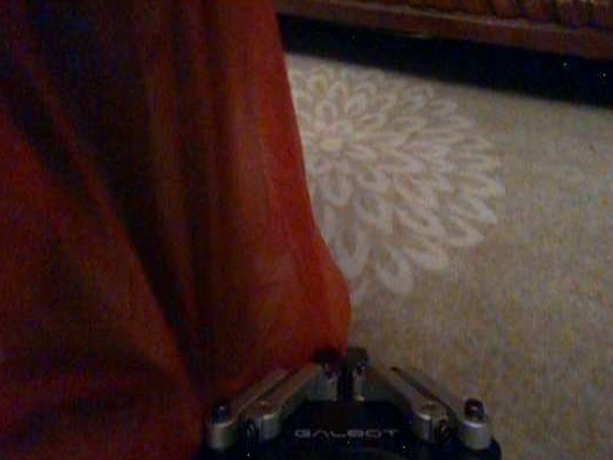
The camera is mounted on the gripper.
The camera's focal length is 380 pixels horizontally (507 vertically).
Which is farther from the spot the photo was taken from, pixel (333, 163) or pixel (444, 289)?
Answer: pixel (333, 163)
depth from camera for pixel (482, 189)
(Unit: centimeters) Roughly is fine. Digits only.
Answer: 45
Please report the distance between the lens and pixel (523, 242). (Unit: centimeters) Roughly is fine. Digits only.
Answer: 39
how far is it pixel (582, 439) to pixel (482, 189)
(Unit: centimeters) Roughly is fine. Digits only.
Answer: 24
